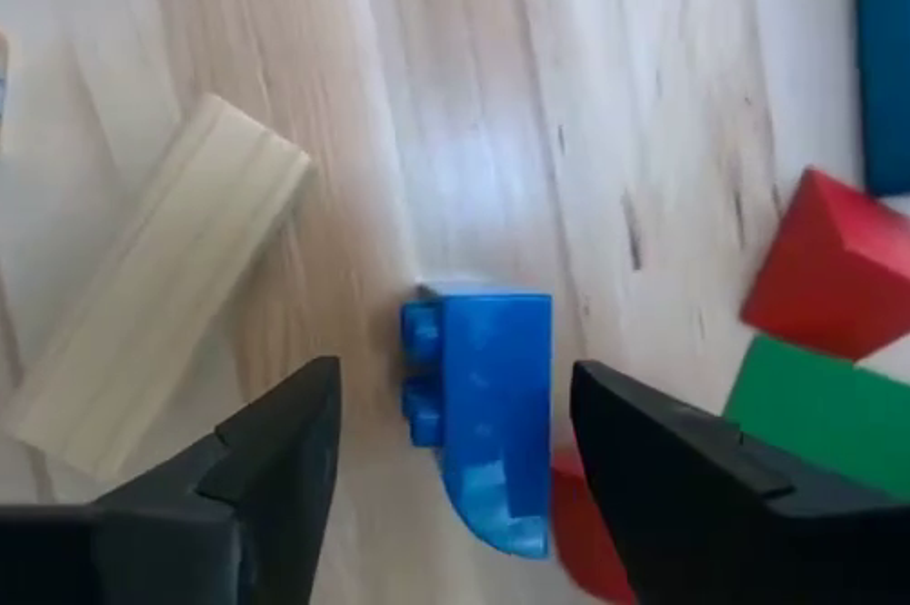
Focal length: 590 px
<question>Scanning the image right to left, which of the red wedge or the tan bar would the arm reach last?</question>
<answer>the tan bar</answer>
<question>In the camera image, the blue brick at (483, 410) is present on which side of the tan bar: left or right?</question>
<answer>right</answer>
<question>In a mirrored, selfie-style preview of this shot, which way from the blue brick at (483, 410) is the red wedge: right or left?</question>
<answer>left</answer>
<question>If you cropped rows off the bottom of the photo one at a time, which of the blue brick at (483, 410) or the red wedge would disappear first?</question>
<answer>the blue brick</answer>
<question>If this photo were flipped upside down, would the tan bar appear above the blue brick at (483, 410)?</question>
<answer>no</answer>
